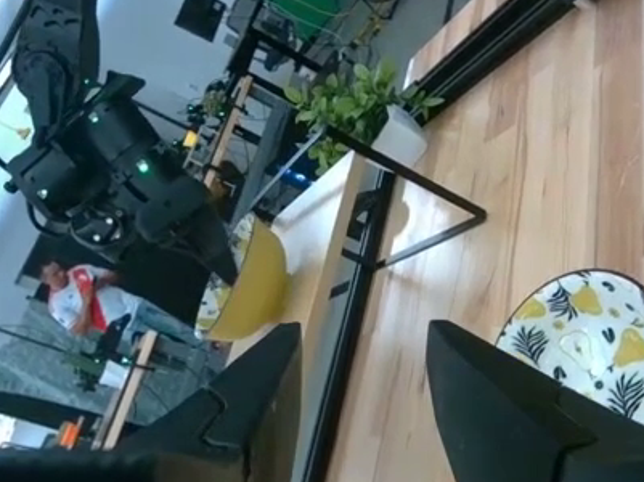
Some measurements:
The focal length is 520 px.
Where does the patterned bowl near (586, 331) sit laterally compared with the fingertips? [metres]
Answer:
For the patterned bowl near (586, 331): 0.156 metres to the right.
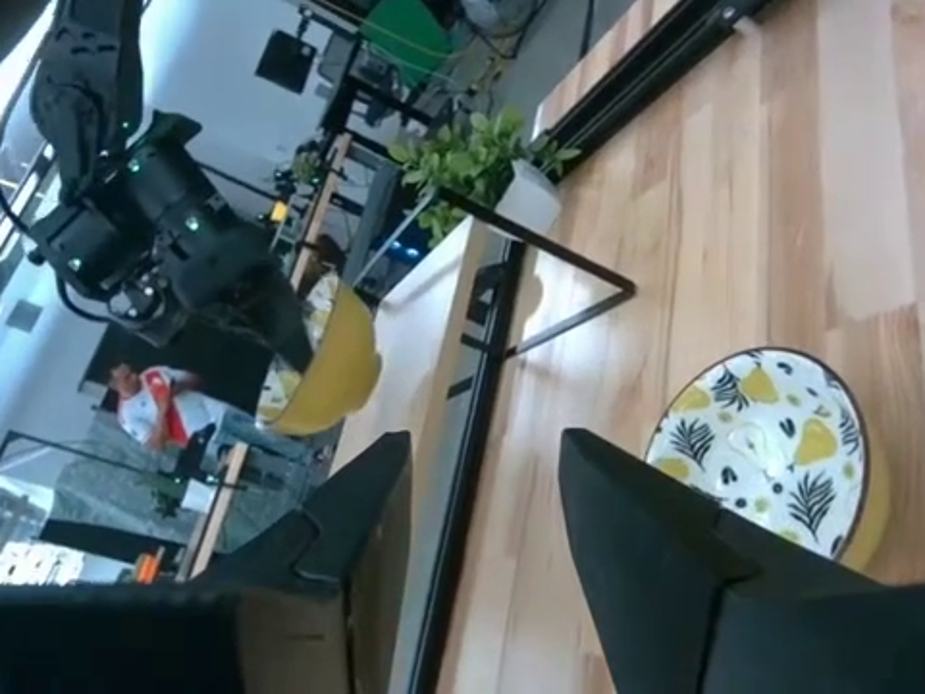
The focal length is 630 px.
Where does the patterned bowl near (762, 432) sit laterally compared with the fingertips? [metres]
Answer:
For the patterned bowl near (762, 432): 0.160 metres to the right.
